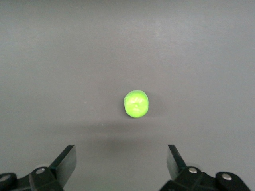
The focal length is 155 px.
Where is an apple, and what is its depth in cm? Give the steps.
Location: (136, 103)
Opposite edges: (124, 104), (148, 104)
Apparent span = 148 − 124 = 24 px
Physical span ≈ 6.5 cm
Depth = focal length × physical span / apparent span = 155 × 6.5 / 24 = 42.0 cm
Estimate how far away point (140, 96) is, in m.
0.398
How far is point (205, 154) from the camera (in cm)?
47.7
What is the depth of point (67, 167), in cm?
13.0
